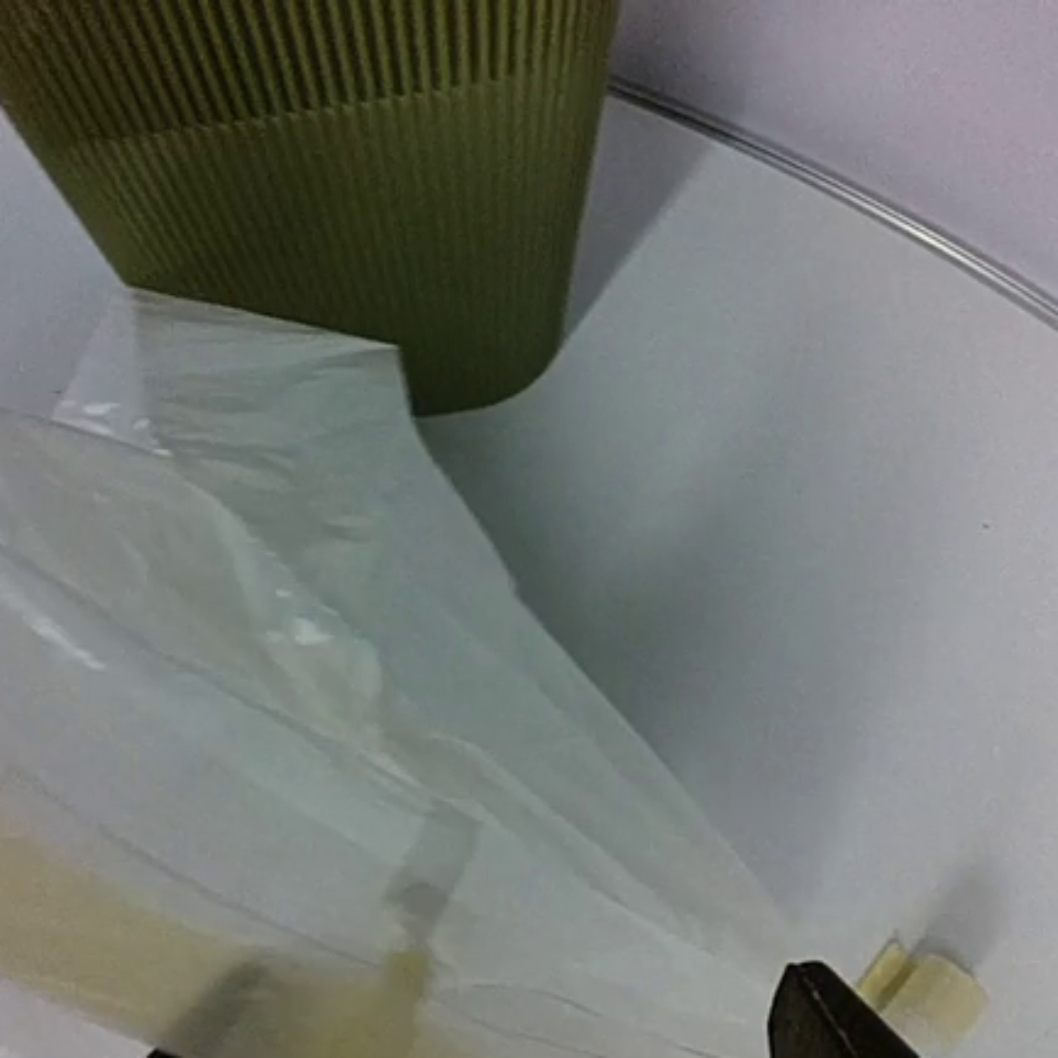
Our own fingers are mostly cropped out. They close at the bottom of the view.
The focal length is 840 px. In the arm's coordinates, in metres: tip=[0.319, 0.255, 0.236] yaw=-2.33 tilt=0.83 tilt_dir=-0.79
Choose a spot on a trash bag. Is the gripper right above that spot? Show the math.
Trash bag: at (477, 905)
Going straight down, the gripper lands at: (511, 933)
Error right in the picture ~ -0.014 m
Error up in the picture ~ 0.012 m
Picture right, in the arm's axes = (cos(yaw), sin(yaw)) = (cos(-2.33), sin(-2.33)) = (-0.688, -0.725)
Picture up, in the arm's axes = (-sin(yaw), cos(yaw)) = (0.725, -0.688)
Move = error right * picture right + error up * picture up = -0.014 * (-0.688, -0.725) + 0.012 * (0.725, -0.688) = (0.018, 0.002) m
Goal = tip + move = (0.319, 0.255) + (0.018, 0.002) = (0.337, 0.257) m
Length of the move = sqrt(0.018**2 + 0.002**2) = 0.018 m
Lined up (within 0.02 m)? 0.018 < 0.02, so yes
